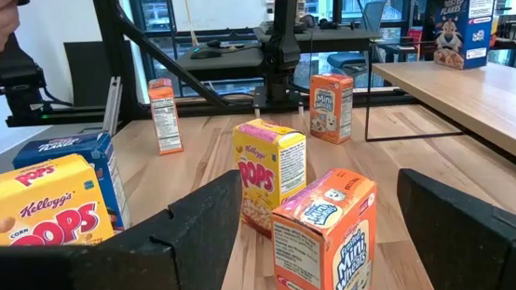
The blue cereal box near column 466, row 12 is the target; the vertical direction the orange cereal box near column 47, row 203 needs to travel in the image is up.
If the robot picked up the blue cereal box near column 466, row 12, it would carry it to the orange cereal box near column 47, row 203 by moving it to the left in the frame.
Pushing the blue cereal box near column 466, row 12 to the orange cereal box near column 47, row 203 moves it, in depth from the camera, closer
